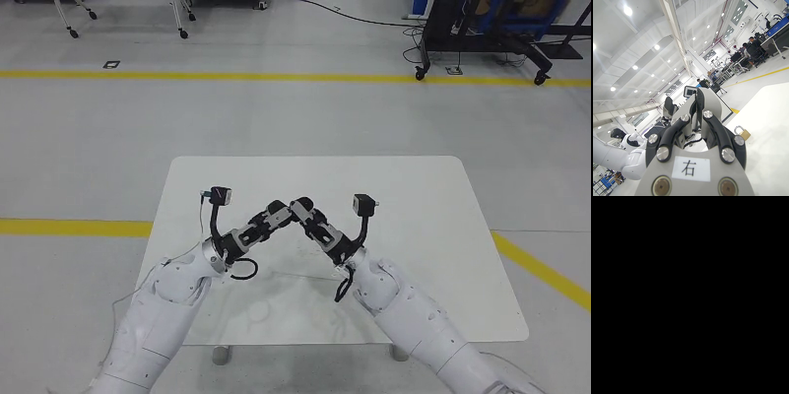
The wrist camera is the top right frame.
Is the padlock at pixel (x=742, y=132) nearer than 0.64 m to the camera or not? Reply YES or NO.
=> YES
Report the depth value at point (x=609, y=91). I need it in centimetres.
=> 331.3 cm
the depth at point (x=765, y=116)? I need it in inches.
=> 13.9 in
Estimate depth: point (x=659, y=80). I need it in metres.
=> 5.489 m
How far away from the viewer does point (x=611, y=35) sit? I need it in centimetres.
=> 202.5 cm
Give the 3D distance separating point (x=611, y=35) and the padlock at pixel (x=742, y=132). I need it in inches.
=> 127.9 in
